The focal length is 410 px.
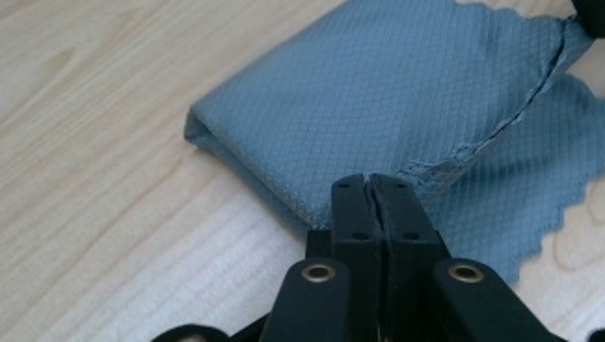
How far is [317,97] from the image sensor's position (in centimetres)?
14.9

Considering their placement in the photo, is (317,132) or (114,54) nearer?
(317,132)

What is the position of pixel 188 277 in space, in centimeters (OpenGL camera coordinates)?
(-3.8, -3.6, -13.8)

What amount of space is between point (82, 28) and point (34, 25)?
0.094 feet

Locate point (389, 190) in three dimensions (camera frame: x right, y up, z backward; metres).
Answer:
(0.021, -0.005, -0.095)

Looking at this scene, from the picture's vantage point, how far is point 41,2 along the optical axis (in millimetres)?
228

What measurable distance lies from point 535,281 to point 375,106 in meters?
0.078

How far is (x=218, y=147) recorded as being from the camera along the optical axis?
0.158 meters

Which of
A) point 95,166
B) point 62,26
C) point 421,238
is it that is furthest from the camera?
point 62,26

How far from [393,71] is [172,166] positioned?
94mm

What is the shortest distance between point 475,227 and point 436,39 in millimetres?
85

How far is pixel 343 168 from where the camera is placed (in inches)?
5.01

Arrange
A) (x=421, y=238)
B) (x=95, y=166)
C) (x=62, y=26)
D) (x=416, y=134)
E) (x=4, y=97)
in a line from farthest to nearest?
(x=62, y=26)
(x=4, y=97)
(x=95, y=166)
(x=416, y=134)
(x=421, y=238)

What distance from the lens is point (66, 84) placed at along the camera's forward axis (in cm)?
19.4

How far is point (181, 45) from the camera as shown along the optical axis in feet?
0.647

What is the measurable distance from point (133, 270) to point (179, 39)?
113mm

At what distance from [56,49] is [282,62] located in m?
0.121

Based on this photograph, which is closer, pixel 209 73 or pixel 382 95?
pixel 382 95

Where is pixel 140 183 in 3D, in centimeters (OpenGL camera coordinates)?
(-6.2, -0.5, -16.1)

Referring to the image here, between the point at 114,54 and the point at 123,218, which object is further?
the point at 114,54

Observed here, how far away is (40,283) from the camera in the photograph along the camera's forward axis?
0.145m

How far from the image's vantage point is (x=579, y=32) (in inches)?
4.62

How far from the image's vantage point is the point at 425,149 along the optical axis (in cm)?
13.1
